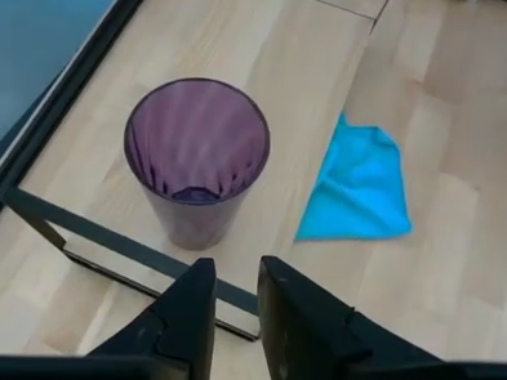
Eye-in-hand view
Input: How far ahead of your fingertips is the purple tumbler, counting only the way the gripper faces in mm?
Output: It's 215mm.
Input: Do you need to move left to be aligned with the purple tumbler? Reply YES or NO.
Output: YES.
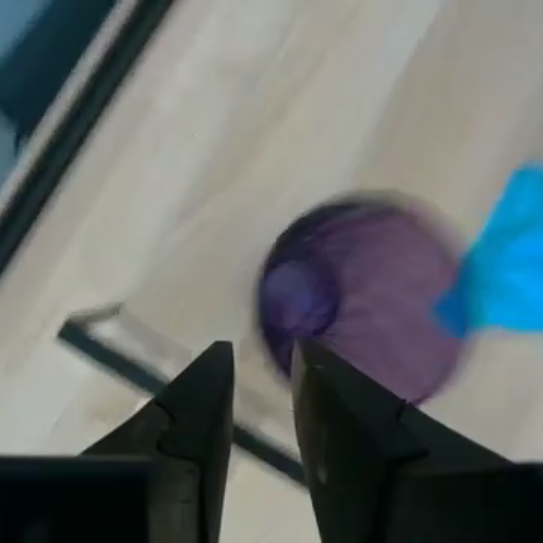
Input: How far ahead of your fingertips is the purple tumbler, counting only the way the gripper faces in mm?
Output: It's 95mm.
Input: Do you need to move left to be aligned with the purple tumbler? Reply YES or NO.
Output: NO.
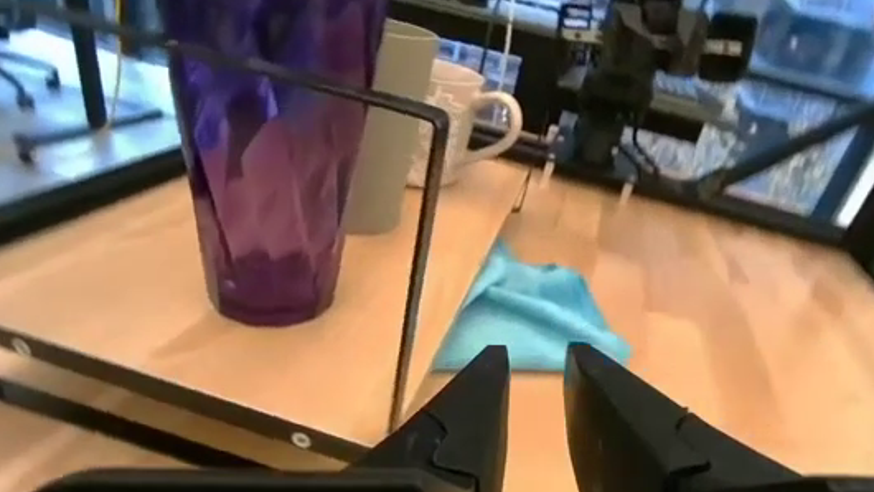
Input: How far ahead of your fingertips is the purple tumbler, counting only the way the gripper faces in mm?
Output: It's 117mm.
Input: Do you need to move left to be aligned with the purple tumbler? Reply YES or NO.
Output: YES.
